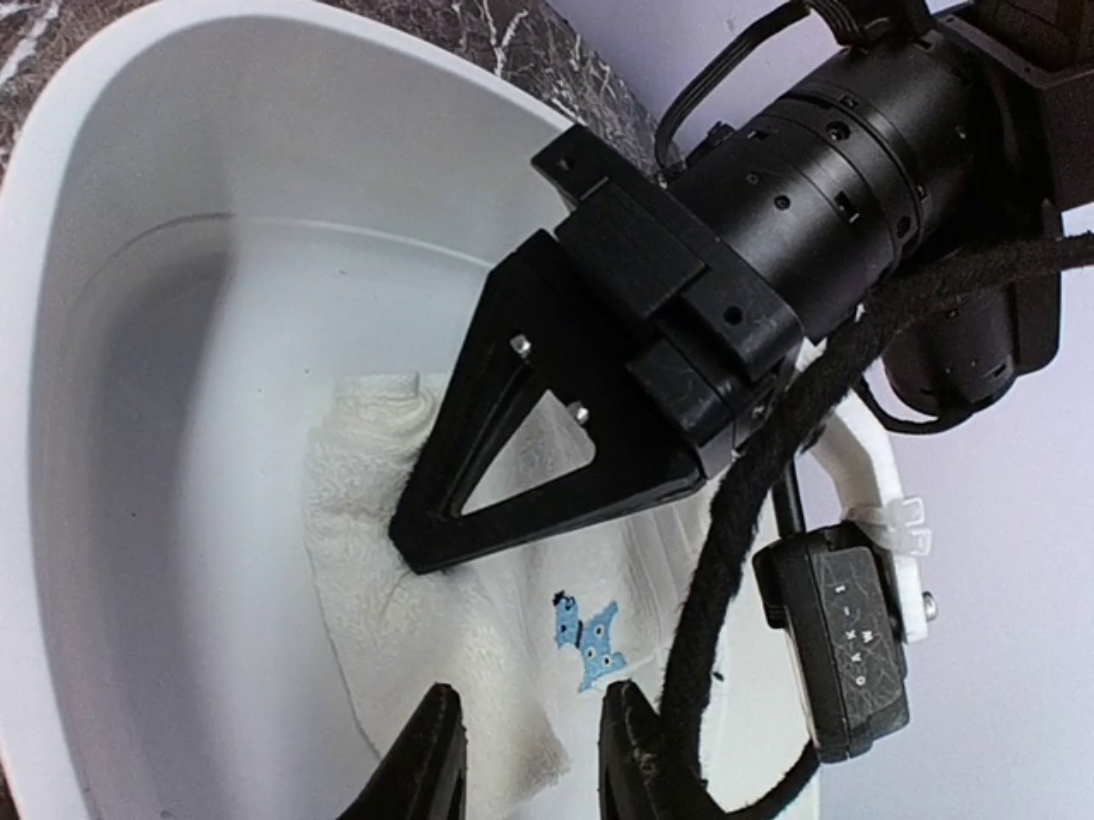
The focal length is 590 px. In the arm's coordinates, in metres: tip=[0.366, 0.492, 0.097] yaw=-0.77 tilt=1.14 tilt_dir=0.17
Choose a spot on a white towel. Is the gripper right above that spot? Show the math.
White towel: pixel (571, 588)
Going straight down, the gripper lands at: (301, 672)
Error right in the picture ~ 0.107 m
Error up in the picture ~ 0.032 m
Picture right, in the arm's axes = (cos(yaw), sin(yaw)) = (cos(-0.77), sin(-0.77)) = (0.718, -0.696)
Picture up, in the arm's axes = (-sin(yaw), cos(yaw)) = (0.696, 0.718)
Move = error right * picture right + error up * picture up = 0.107 * (0.718, -0.696) + 0.032 * (0.696, 0.718) = (0.099, -0.051) m
Target = tip + move = (0.366, 0.492) + (0.099, -0.051) = (0.465, 0.441) m
Distance to move = sqrt(0.099**2 + (-0.051)**2) = 0.111 m
Lined up (within 0.02 m)? 0.111 >= 0.02, so no
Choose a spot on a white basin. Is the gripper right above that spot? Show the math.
White basin: pixel (260, 274)
Going straight down, the gripper lands at: (301, 672)
Error right in the picture ~ -0.030 m
Error up in the picture ~ 0.111 m
Picture right, in the arm's axes = (cos(yaw), sin(yaw)) = (cos(-0.77), sin(-0.77)) = (0.718, -0.696)
Picture up, in the arm's axes = (-sin(yaw), cos(yaw)) = (0.696, 0.718)
Move = error right * picture right + error up * picture up = -0.030 * (0.718, -0.696) + 0.111 * (0.696, 0.718) = (0.056, 0.101) m
Target = tip + move = (0.366, 0.492) + (0.056, 0.101) = (0.422, 0.593) m
Distance to move = sqrt(0.056**2 + 0.101**2) = 0.115 m
Lined up (within 0.02 m)? 0.115 >= 0.02, so no
